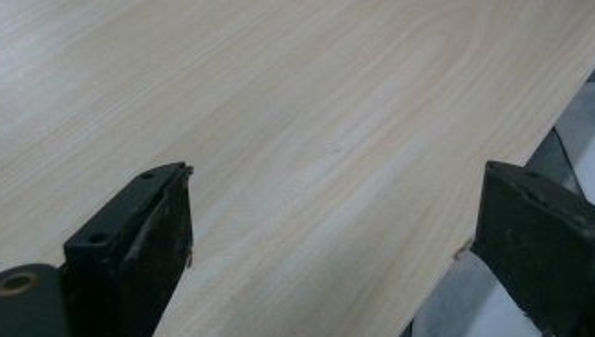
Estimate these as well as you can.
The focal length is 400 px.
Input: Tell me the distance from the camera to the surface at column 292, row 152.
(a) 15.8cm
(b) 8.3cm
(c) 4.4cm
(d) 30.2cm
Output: a
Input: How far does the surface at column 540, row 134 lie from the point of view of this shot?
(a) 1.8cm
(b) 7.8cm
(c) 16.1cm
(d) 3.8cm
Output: c
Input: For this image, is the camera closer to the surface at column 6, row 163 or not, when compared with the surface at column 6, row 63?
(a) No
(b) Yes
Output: b
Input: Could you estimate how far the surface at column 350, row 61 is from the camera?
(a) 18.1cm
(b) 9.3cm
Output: a
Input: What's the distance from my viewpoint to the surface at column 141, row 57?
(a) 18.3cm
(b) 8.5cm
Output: a
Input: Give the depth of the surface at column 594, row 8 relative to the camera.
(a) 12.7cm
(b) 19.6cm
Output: b
